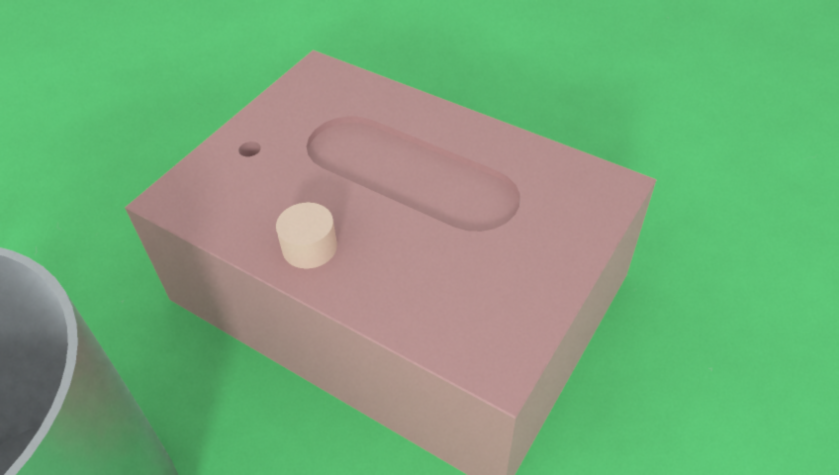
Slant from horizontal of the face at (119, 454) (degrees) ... 89°
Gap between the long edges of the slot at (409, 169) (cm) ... 3 centimeters
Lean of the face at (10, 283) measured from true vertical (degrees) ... 0°
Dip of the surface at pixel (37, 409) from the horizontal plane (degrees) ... 88°
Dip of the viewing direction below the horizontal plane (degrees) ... 49°
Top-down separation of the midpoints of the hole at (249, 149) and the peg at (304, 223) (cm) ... 6 centimeters
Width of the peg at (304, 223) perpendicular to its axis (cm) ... 2 centimeters
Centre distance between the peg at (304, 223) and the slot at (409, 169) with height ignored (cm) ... 5 centimeters
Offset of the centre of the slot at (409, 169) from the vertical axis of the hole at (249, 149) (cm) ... 7 centimeters
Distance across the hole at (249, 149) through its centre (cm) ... 1 centimeter
